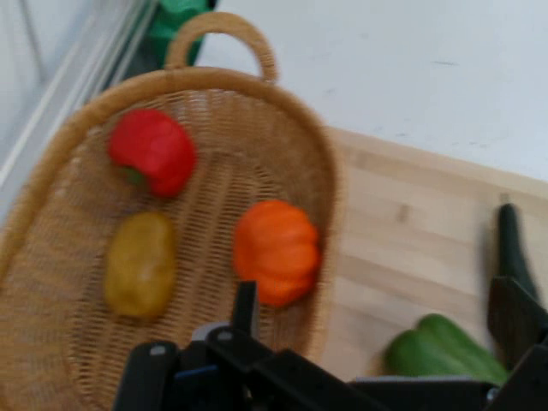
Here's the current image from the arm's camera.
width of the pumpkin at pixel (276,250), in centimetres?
7.0 cm
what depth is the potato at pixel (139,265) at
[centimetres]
40.3 cm
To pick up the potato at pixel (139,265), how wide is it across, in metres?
0.055 m
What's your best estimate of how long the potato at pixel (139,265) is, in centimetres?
8.6 cm
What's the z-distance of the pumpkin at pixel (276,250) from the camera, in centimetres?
38.3 cm
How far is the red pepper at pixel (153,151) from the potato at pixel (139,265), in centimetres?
10.4 cm
